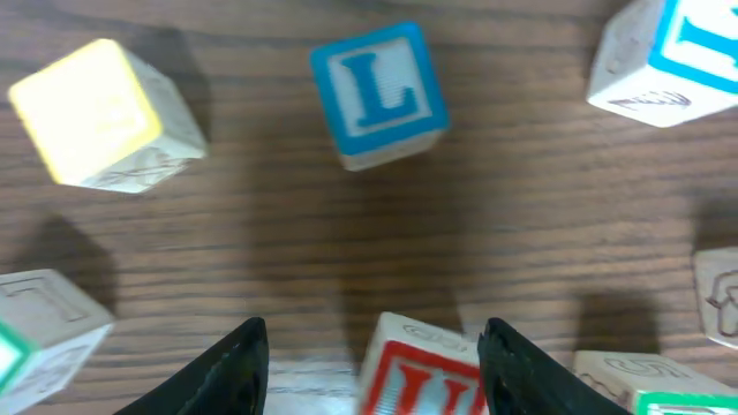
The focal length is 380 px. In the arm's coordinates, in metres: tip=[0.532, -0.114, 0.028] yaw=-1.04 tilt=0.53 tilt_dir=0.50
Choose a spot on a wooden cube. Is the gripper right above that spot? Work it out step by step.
Wooden cube: pixel (716, 261)
Where the gripper would land: (367, 316)
Error right in the image ≈ 0.111 m
Error up in the image ≈ 0.021 m
Image right, in the arm's axes = (cos(yaw), sin(yaw)) = (cos(-1.04), sin(-1.04)) = (0.506, -0.862)
Image up, in the arm's axes = (-sin(yaw), cos(yaw)) = (0.862, 0.506)
Move = error right · image right + error up · image up = 0.111 · (0.506, -0.862) + 0.021 · (0.862, 0.506) = (0.074, -0.085) m
Goal = tip + move = (0.532, -0.114) + (0.074, -0.085) = (0.606, -0.199) m
Distance to move = √(0.074² + (-0.085)²) = 0.113 m
Lined up (within 0.02 m)? 0.113 ≥ 0.02, so no
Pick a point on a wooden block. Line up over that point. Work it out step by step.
Wooden block: pixel (54, 322)
Where the gripper would land: (367, 316)
Error right in the image ≈ -0.089 m
Error up in the image ≈ 0.001 m
Image right, in the arm's axes = (cos(yaw), sin(yaw)) = (cos(-1.04), sin(-1.04)) = (0.506, -0.862)
Image up, in the arm's axes = (-sin(yaw), cos(yaw)) = (0.862, 0.506)
Move = error right · image right + error up · image up = -0.089 · (0.506, -0.862) + 0.001 · (0.862, 0.506) = (-0.044, 0.077) m
Goal = tip + move = (0.532, -0.114) + (-0.044, 0.077) = (0.488, -0.037) m
Distance to move = √((-0.044)² + 0.077²) = 0.089 m
Lined up before the move (within 0.02 m)? 0.089 ≥ 0.02, so no
